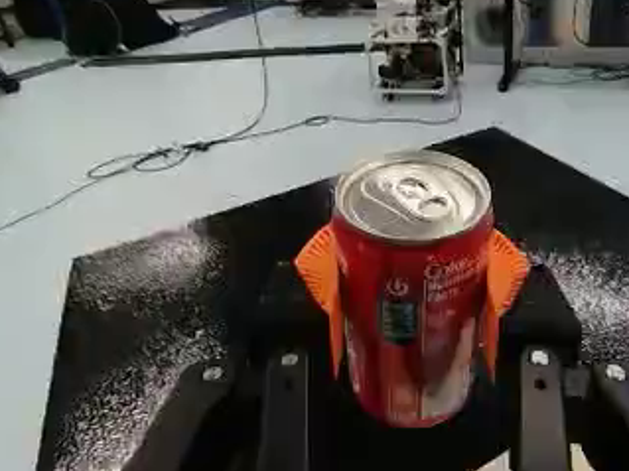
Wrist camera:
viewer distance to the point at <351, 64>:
3.731 m
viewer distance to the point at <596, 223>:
0.375 m
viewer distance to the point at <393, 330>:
0.172 m
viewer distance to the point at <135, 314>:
0.416 m
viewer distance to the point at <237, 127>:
2.908 m
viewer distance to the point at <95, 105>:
3.656 m
